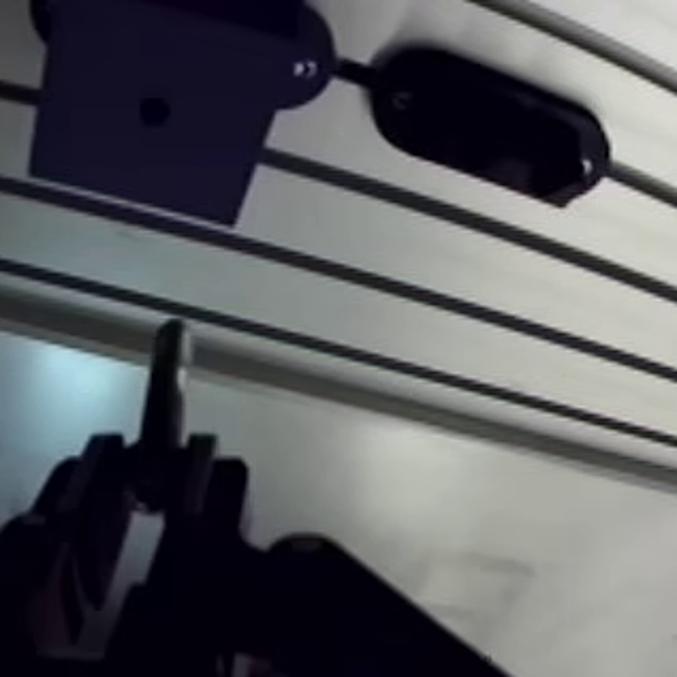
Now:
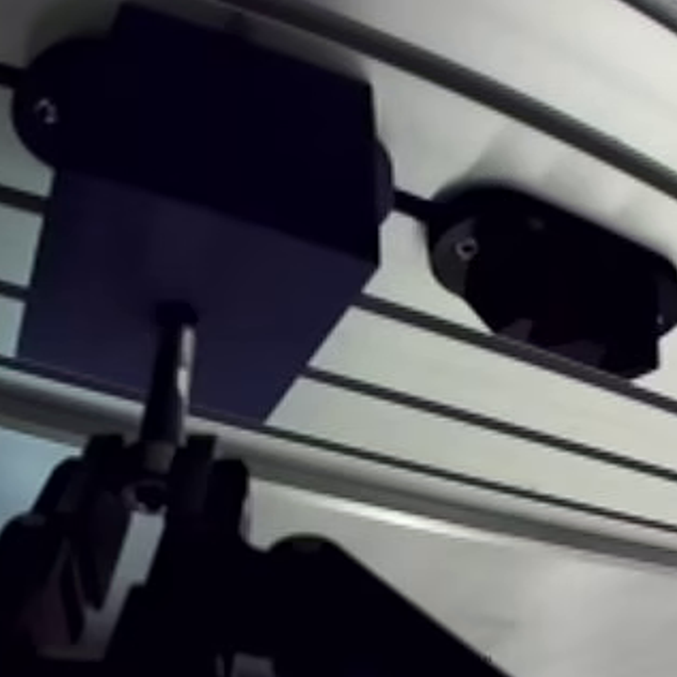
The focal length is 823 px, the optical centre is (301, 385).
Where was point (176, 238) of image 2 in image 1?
[145, 35]
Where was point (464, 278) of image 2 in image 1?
[405, 132]
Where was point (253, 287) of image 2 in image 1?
[205, 75]
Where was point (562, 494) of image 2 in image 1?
[549, 395]
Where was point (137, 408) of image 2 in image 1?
[144, 313]
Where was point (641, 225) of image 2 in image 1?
[554, 75]
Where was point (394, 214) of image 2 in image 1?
[339, 80]
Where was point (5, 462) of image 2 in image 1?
[27, 381]
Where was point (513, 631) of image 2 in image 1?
[531, 580]
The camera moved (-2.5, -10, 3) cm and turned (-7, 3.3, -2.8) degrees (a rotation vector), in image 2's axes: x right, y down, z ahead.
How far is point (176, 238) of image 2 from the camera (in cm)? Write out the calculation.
In image 1: (145, 35)
Lens distortion: too large to triangulate
Estimated depth: about 17.8 cm
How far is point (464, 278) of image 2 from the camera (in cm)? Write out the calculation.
In image 1: (405, 132)
Lens distortion: too large to triangulate
Estimated depth: about 27.1 cm
